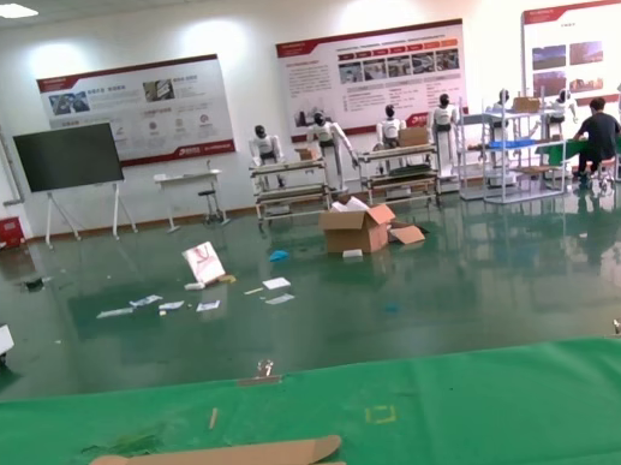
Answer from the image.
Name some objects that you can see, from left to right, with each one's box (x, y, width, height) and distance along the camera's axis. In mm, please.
1. white poster board: [37, 55, 198, 111]; 6093 mm
2. white humanoid robot: [250, 125, 35, 66]; 6393 mm
3. white poster board: [276, 19, 190, 118]; 6301 mm
4. white humanoid robot: [307, 113, 52, 77]; 6605 mm
5. brown cardboard box: [320, 204, 75, 50]; 4275 mm
6. white humanoid robot: [376, 105, 31, 67]; 6544 mm
7. brown cardboard box: [399, 127, 30, 20]; 6578 mm
8. white humanoid robot: [426, 94, 33, 83]; 6513 mm
9. brown cardboard box: [513, 97, 28, 16]; 6161 mm
10. white humanoid robot: [544, 89, 34, 50]; 6309 mm

